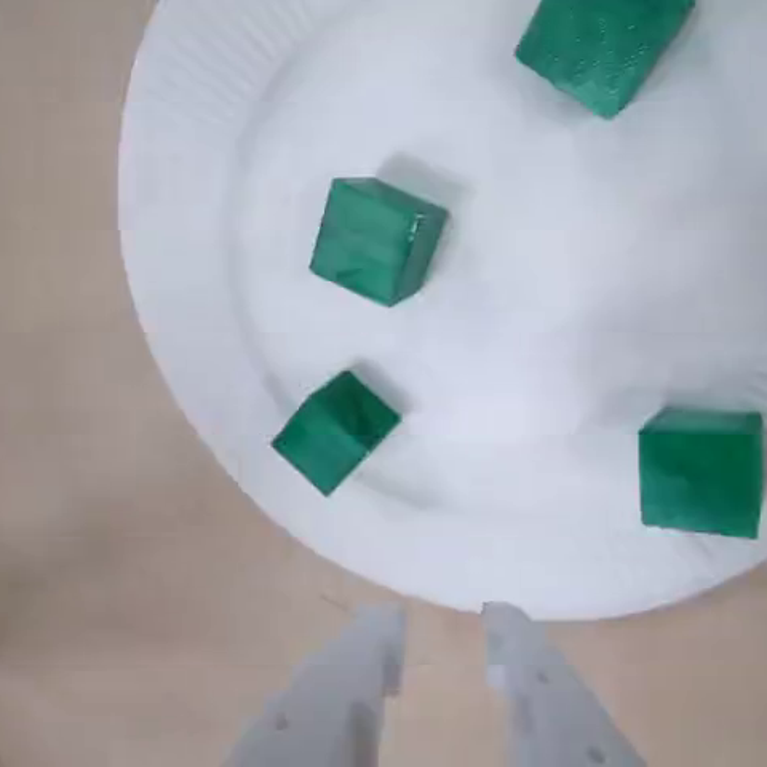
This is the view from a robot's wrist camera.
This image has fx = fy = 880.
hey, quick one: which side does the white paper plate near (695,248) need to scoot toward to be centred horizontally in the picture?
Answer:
left
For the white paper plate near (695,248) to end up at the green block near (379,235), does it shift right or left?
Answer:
left
